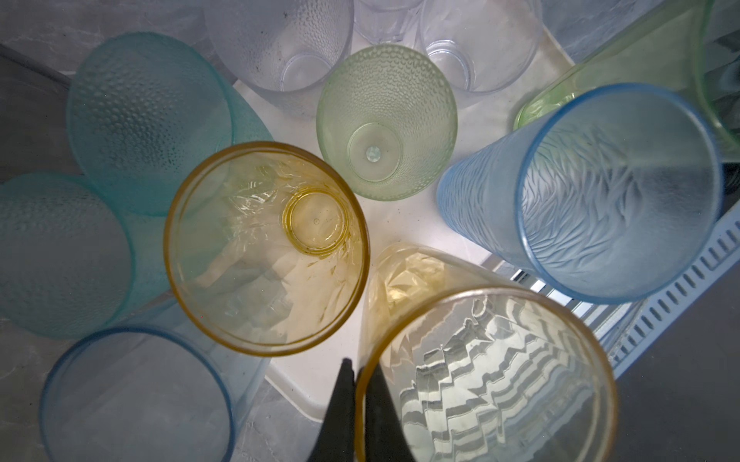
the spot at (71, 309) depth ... 0.133 m
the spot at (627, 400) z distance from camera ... 0.269 m
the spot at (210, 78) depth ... 0.122 m
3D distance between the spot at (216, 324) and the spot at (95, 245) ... 0.080 m
